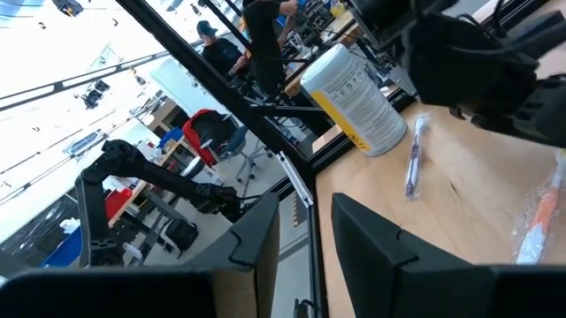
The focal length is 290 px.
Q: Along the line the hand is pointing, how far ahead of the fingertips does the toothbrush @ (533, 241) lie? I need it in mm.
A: 137 mm
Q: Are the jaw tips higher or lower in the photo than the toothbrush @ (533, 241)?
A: higher
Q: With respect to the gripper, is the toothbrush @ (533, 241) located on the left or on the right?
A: right
